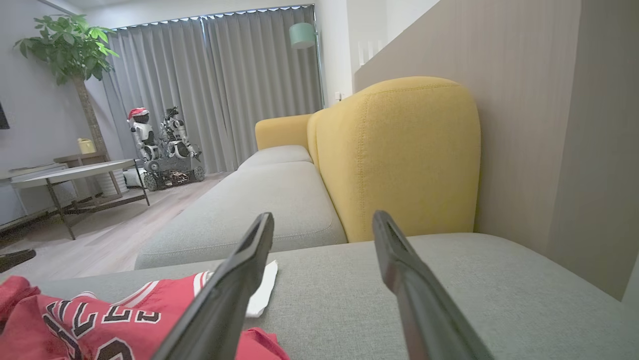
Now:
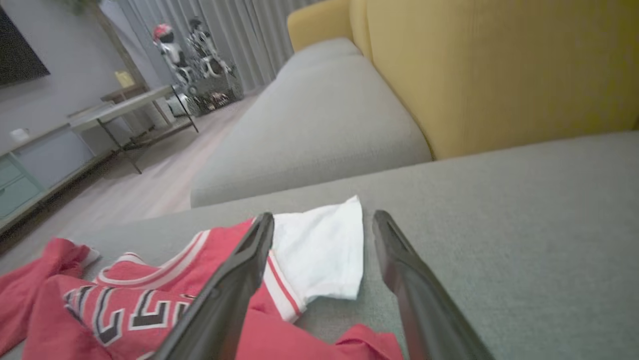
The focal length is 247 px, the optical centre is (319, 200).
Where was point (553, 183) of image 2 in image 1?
hidden
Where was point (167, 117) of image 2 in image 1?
[119, 187]
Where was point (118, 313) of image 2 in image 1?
[93, 314]
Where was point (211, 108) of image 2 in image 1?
[169, 184]
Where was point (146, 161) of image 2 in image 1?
[84, 227]
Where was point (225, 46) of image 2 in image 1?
[196, 135]
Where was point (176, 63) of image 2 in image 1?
[144, 140]
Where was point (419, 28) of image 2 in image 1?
[338, 156]
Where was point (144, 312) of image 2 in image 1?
[113, 314]
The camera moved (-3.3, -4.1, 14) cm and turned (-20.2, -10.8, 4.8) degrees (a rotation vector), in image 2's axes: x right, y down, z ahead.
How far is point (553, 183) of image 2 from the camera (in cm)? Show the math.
Same point in image 1: hidden, so can't triangulate
Depth by eye ~ 23.7 cm
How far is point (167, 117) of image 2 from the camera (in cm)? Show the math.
Same point in image 1: (119, 187)
Lens distortion: small
Without the rotation = (119, 187) rotated by (20.2, 10.8, -4.8) degrees = (173, 116)
Disparity in x = 173 - 167 = 6 px, too small to triangulate
Depth by eye ~ 292.7 cm
